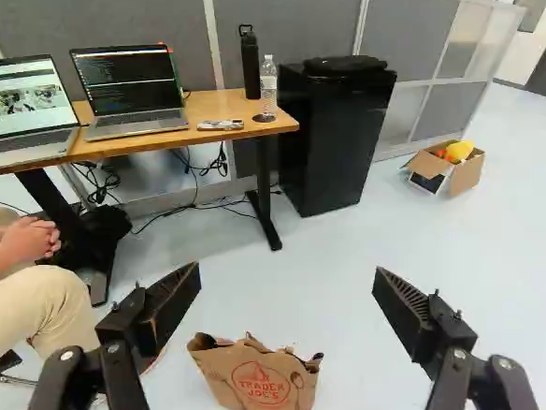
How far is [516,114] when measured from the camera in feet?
10.511

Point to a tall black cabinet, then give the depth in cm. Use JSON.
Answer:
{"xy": [333, 136], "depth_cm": 117.4}

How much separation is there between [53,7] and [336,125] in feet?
3.772

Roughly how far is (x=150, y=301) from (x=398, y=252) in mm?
1373

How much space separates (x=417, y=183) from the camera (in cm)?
171.8

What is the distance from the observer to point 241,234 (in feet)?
4.512

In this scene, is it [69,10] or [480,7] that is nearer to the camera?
[69,10]

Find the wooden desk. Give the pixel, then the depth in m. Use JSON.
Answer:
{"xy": [227, 103], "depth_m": 0.967}

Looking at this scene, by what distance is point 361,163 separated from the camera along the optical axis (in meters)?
1.356

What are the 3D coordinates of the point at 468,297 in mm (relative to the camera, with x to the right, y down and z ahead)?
(956, 449, 1001)

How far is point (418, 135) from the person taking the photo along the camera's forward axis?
2047mm

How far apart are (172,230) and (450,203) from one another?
1927 mm

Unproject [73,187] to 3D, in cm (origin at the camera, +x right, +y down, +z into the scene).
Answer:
(-103.1, -8.6, 121.3)

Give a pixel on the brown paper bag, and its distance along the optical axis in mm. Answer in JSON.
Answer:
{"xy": [260, 384], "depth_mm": 610}

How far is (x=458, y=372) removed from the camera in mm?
87

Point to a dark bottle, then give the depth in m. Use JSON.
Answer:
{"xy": [251, 65], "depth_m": 0.918}

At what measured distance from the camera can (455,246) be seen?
1251 millimetres

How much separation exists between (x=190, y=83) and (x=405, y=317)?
1.210 metres

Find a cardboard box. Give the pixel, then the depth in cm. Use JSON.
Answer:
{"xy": [465, 176], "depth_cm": 158.1}

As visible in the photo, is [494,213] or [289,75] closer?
[289,75]

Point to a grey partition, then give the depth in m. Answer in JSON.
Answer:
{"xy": [300, 23], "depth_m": 1.110}

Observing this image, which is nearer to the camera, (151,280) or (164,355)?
(164,355)

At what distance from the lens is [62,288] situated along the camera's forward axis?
1.554 ft
